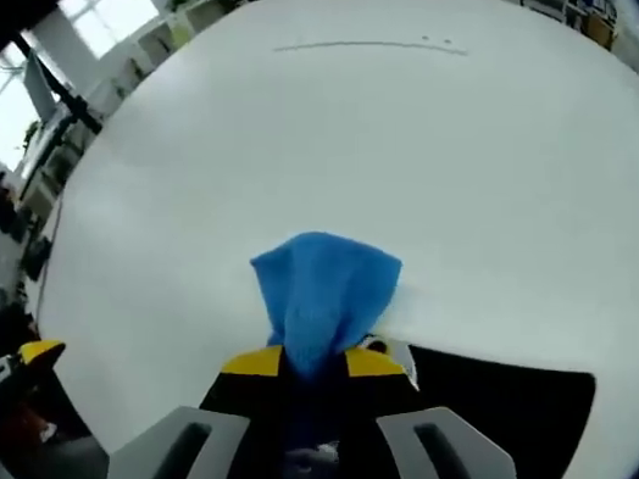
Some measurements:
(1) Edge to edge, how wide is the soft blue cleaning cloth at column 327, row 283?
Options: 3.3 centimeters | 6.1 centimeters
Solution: 6.1 centimeters
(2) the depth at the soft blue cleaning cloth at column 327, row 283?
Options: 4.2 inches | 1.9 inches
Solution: 4.2 inches
